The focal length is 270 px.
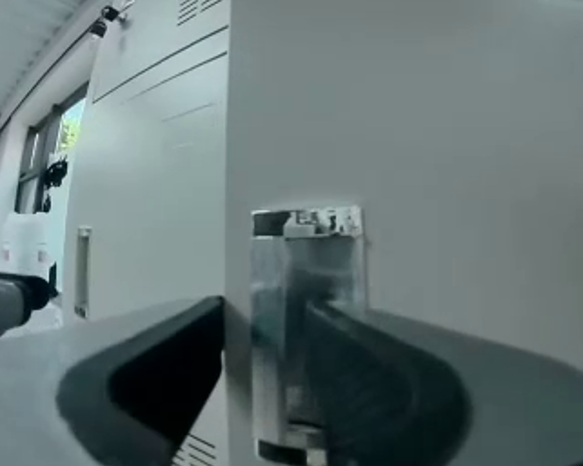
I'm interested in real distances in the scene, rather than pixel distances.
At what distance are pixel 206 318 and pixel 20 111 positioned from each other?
372.0 cm

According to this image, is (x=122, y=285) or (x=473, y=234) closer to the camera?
(x=473, y=234)

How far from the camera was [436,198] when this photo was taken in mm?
130

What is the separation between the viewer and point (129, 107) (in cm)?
25.3

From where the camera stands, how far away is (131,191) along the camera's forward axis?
240mm

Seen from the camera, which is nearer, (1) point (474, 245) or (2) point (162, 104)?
(1) point (474, 245)

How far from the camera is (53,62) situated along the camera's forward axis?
1516 millimetres

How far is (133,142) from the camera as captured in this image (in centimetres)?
24.5

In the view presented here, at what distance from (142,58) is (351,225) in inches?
12.08

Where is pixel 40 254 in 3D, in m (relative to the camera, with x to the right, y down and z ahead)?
(-1.263, 0.180, 1.107)

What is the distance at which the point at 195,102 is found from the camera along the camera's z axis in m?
0.208

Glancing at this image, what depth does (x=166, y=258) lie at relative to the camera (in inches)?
8.46

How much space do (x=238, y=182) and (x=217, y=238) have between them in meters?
0.050

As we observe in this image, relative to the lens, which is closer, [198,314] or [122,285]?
[198,314]

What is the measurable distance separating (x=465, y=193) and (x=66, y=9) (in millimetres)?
2575

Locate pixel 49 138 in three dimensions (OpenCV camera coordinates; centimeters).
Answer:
(-243.3, -83.4, 204.9)

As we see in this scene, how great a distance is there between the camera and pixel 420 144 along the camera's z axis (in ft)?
0.433

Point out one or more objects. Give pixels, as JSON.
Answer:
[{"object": "metal latch plate", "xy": [306, 303]}]
